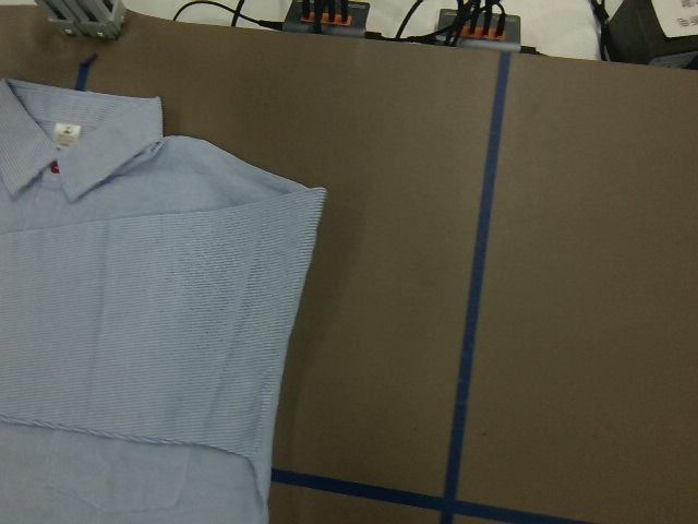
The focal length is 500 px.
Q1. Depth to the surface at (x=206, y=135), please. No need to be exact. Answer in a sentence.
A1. The distance from the camera to the surface at (x=206, y=135) is 470mm.

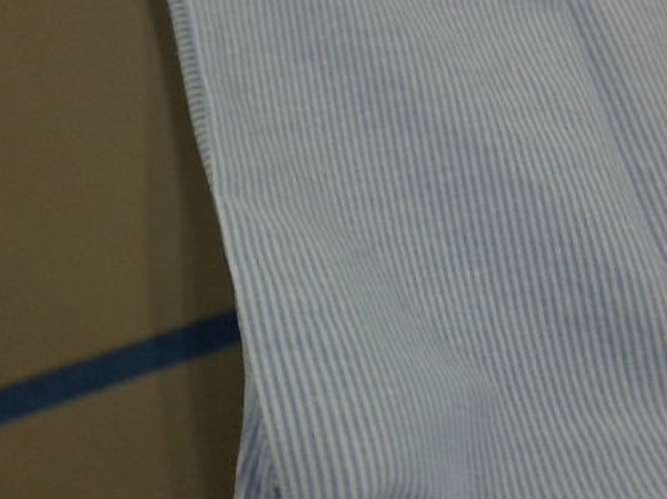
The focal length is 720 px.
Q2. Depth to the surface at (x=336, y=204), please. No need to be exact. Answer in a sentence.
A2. The distance from the camera to the surface at (x=336, y=204) is 217mm.

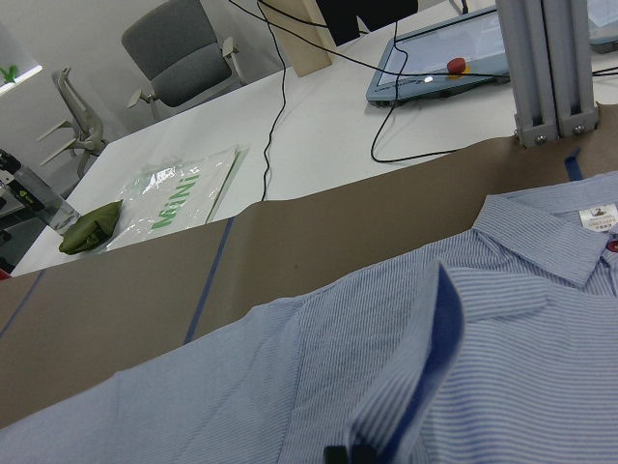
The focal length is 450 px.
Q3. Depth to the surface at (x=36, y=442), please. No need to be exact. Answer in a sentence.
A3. The distance from the camera to the surface at (x=36, y=442) is 480mm.

